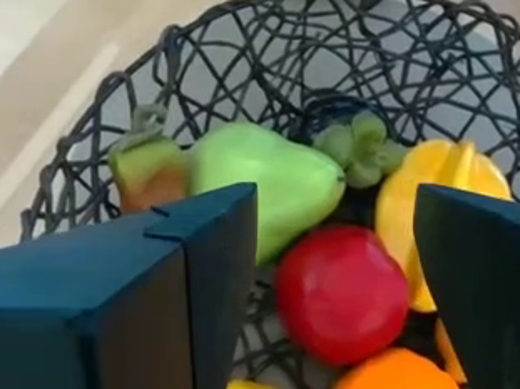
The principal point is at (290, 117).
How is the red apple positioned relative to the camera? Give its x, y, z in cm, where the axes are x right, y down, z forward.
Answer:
(2.4, 7.8, 26.3)
